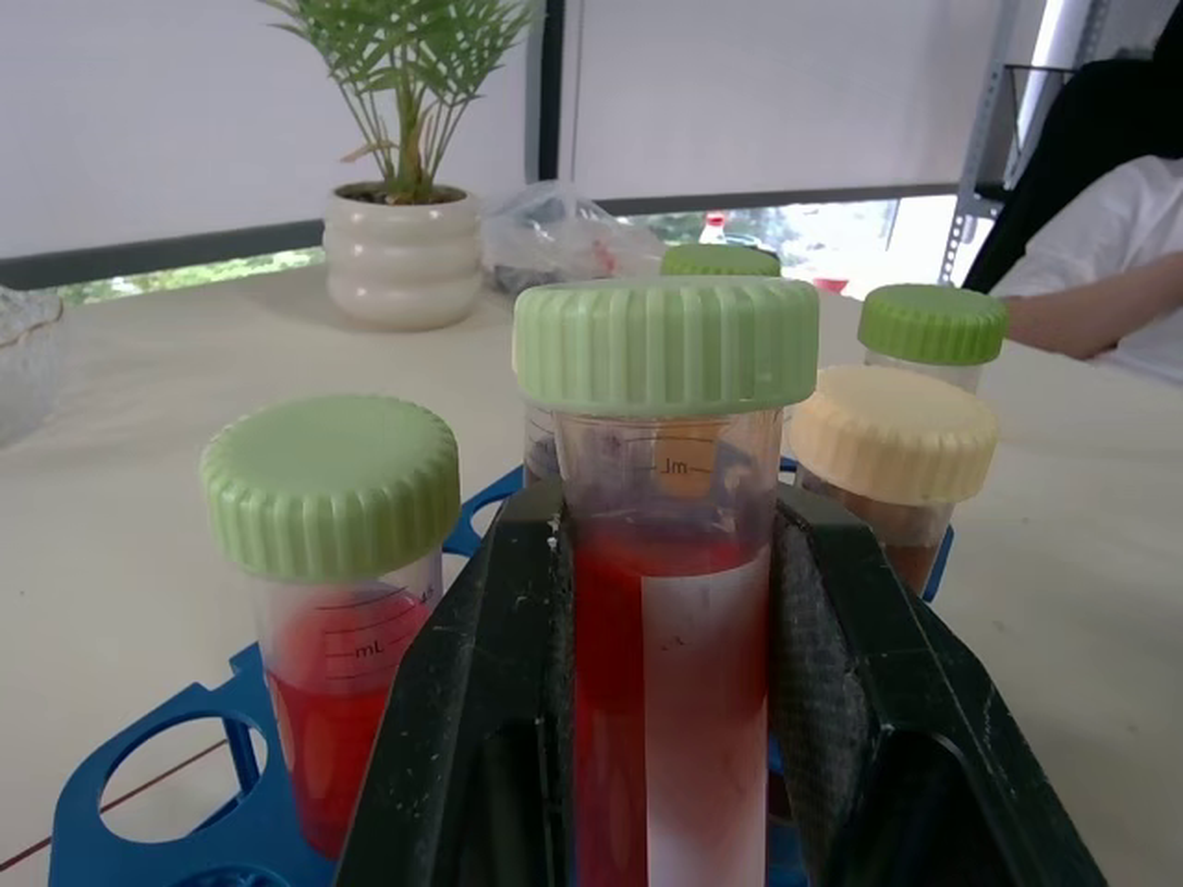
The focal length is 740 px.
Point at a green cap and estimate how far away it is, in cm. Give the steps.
Position in the image: (326, 488)
Edge pixels: (206, 495), (457, 483)
Apparent size = sqrt((457 - 206)^2 + (495 - 483)^2) = 251 px
True size ≈ 3.1 cm
Depth = focal length * true size / apparent size = 740 * 3.1 / 251 = 9.1 cm
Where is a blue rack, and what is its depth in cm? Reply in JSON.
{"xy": [248, 845], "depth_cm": 11.8}
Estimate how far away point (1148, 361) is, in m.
0.800
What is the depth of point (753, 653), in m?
0.088
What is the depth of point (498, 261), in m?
0.590
